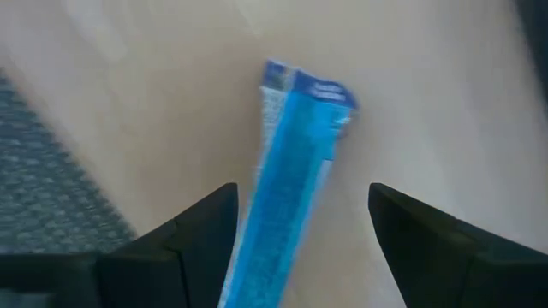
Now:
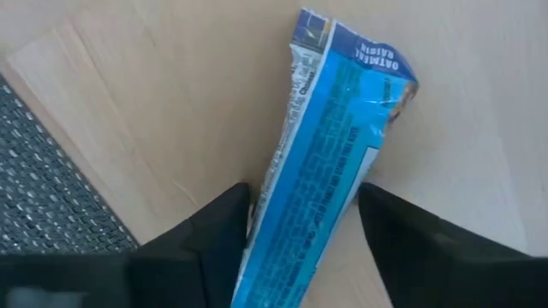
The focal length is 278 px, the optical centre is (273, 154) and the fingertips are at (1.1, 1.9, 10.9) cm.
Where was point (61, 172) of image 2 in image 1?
[73, 175]
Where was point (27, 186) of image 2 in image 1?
[45, 188]
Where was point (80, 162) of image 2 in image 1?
[89, 165]
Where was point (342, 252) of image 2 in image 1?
[315, 243]
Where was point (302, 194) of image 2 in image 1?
[277, 197]
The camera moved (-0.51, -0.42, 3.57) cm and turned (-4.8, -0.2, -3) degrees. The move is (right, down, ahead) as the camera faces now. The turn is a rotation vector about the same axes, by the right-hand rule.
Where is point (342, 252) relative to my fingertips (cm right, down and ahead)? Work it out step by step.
Same point in image 1: (315, 243)
Lens distortion: small
With the camera's turn undone = (315, 243) rotated by (4.8, 0.2, 3) degrees = (311, 220)
Shift in y = 220 - 252 = -32 px
Pixels from centre = 220 - 154 = 66 px
Depth = (focal length * move down - pixels from centre * move ahead) / shift = (278 * (-0.42) - 66 * 3.57) / (-32) = (-116.76 - 235.62) / (-32) = -352.38 / (-32) = 11.0 cm
Right of the camera = (x - centre x) * depth / focal length = (342 - 273) * 11.0 / 278 = 2.7 cm
Down from the camera = (y - centre y) * depth / focal length = (252 - 154) * 11.0 / 278 = 3.9 cm
Offset = (right, down, depth) - fingertips = (2.7, 3.9, 11.0) - (1.1, 1.9, 10.9) = (1.6, 2.0, 0.1) cm
Would the fingertips close on that exact spot? no
